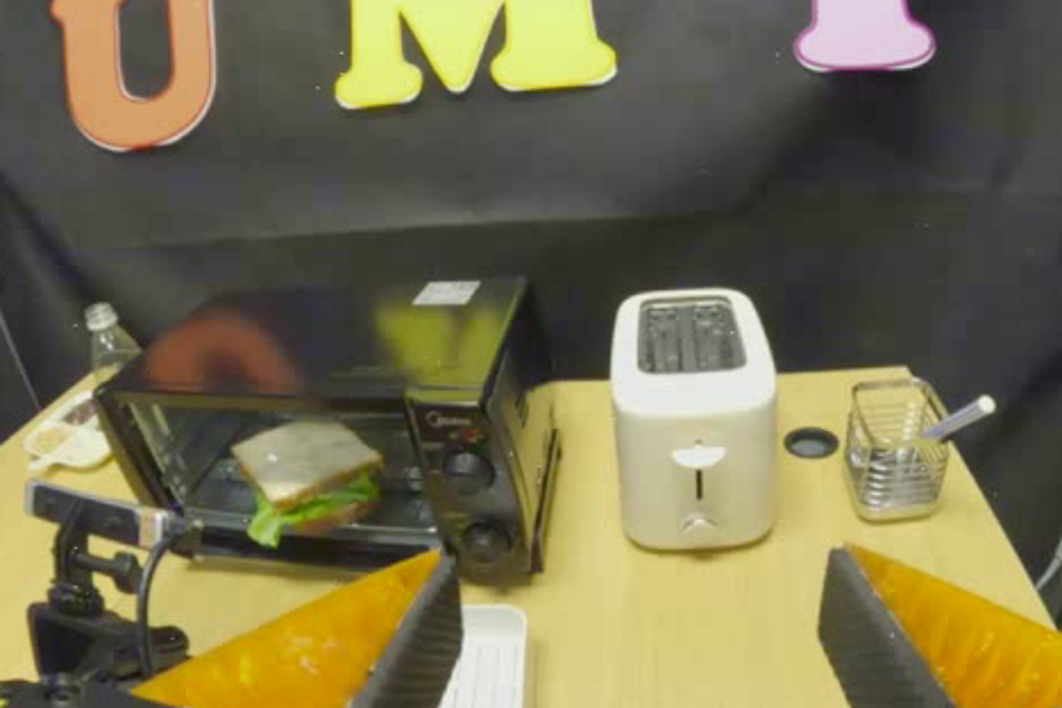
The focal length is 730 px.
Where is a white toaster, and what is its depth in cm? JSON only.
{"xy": [688, 336], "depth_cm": 58.0}
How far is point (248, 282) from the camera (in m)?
0.920
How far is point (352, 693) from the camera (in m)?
0.087
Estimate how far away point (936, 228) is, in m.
0.838
